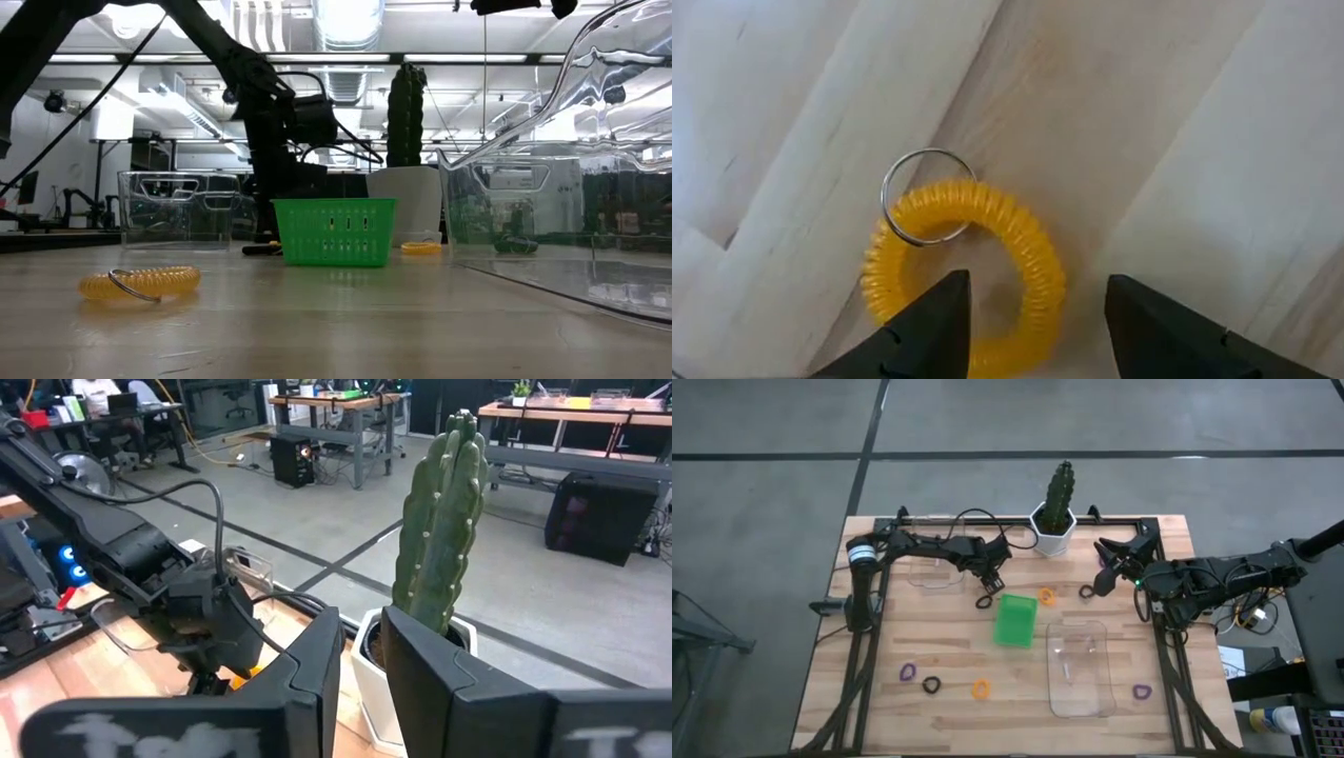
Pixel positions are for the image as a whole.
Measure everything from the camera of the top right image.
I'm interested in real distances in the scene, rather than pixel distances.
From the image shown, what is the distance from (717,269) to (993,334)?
2.95 inches

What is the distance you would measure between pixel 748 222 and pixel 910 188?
1.78 inches

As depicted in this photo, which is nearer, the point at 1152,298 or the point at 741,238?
the point at 1152,298

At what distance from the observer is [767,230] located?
113 mm

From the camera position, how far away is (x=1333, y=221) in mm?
92

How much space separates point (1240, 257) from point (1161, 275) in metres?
0.02

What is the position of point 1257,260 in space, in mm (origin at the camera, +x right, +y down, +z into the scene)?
(53, 15, 94)

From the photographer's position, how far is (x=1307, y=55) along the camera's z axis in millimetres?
93

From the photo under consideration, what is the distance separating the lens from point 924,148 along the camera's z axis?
0.11 m

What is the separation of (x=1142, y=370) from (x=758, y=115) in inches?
4.26

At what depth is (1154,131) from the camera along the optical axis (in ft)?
0.32

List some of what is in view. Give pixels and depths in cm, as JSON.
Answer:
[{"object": "wooden table", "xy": [1249, 128], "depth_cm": 9.5}, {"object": "orange spring keychain", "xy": [1040, 283], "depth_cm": 9.7}]

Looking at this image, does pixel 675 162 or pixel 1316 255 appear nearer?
pixel 1316 255

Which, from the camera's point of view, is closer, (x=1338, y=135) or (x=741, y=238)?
(x=1338, y=135)

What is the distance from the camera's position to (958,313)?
85mm

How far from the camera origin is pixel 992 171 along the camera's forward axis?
10.3cm

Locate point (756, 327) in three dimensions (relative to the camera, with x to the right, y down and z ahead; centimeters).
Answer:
(-6.6, 3.6, 11.3)

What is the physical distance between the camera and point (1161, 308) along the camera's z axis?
0.278ft
